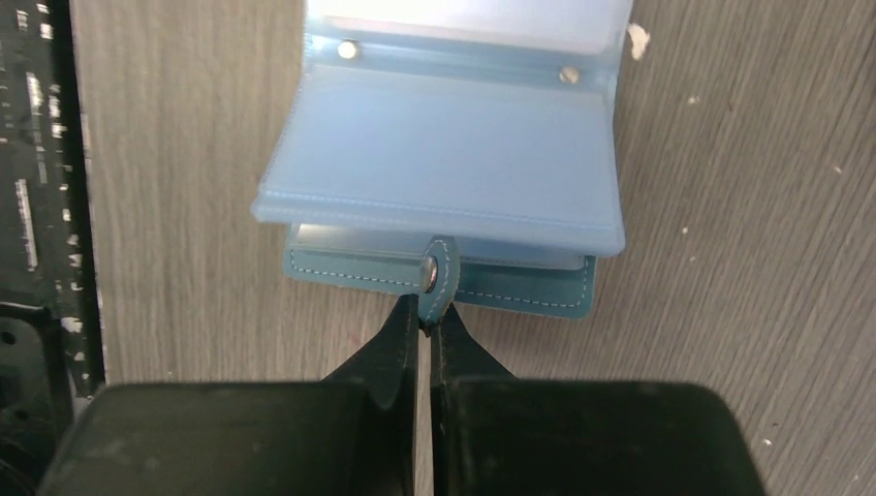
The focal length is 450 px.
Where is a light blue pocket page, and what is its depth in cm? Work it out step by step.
Position in the image: (448, 140)
Edge pixels: (276, 150), (614, 159)
Apparent span = sqrt((614 - 276)^2 + (159 - 150)^2) = 338 px
Real span ≈ 9.2 cm
Depth = focal length * real span / apparent span = 450 * 9.2 / 338 = 12.2 cm
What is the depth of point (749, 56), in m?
0.141
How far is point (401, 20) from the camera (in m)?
0.137
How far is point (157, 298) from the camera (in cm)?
18.7
